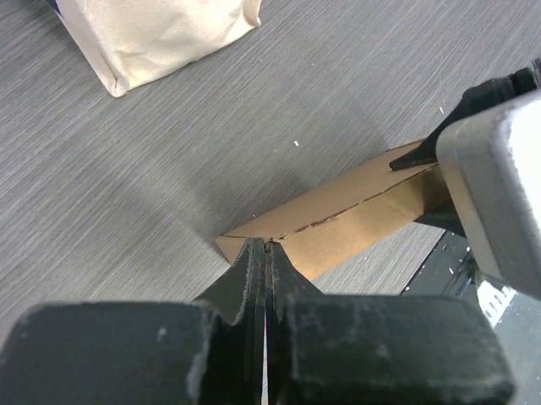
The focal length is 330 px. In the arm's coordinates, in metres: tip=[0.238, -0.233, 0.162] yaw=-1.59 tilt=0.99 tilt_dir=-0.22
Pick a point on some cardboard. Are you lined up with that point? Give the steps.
Cardboard: pixel (324, 227)
Spot straight below the gripper: (215, 237)
Gap right in the image ~ 0.033 m
Gap up in the image ~ 0.009 m
Image right, in the arm's axes = (cos(yaw), sin(yaw)) = (cos(-1.59), sin(-1.59)) = (-0.019, -1.000)
Image up, in the arm's axes = (-sin(yaw), cos(yaw)) = (1.000, -0.019)
Move = gap right * image right + gap up * image up = 0.033 * (-0.019, -1.000) + 0.009 * (1.000, -0.019) = (0.008, -0.033) m
New position = tip + move = (0.238, -0.233) + (0.008, -0.033) = (0.246, -0.266) m
Distance to move = sqrt(0.008**2 + (-0.033)**2) = 0.034 m
Lined up (within 0.02 m)? 0.034 >= 0.02, so no
